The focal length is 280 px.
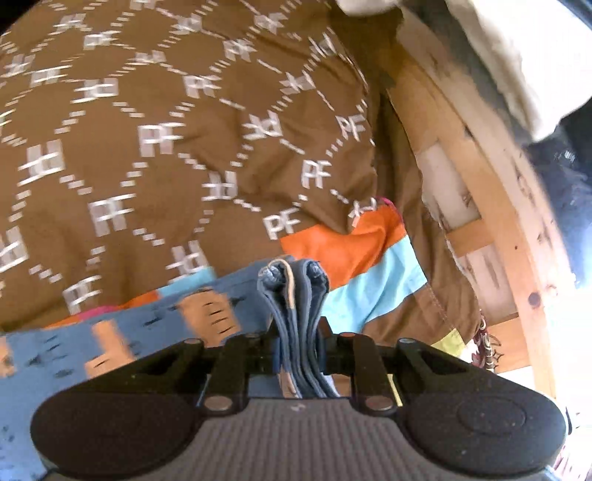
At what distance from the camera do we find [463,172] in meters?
0.370

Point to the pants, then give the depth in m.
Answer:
(122,333), 0.157 m

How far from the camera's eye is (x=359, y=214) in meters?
0.271

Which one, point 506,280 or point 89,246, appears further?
point 506,280

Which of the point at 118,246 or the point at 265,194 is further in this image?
the point at 265,194

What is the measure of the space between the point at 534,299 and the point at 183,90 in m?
0.556

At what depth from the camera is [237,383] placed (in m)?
0.068

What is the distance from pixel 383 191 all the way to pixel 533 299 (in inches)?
13.01

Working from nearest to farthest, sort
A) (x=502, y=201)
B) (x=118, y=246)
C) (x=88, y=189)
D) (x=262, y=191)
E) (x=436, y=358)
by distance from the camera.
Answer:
(x=436, y=358)
(x=88, y=189)
(x=118, y=246)
(x=262, y=191)
(x=502, y=201)

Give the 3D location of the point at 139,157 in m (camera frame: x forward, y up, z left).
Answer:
(0.174, 0.076, 0.122)

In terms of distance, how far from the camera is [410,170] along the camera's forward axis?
0.312 metres

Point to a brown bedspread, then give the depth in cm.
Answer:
(166,148), 18.8 cm

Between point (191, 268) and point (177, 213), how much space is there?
0.046 meters

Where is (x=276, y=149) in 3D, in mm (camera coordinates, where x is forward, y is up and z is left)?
(230, 96, 20)

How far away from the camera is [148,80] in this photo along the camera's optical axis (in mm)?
174

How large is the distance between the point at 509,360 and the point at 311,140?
51.2cm

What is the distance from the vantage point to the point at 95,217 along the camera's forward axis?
0.156 metres

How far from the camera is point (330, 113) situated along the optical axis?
0.820ft

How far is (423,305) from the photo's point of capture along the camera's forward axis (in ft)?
0.910
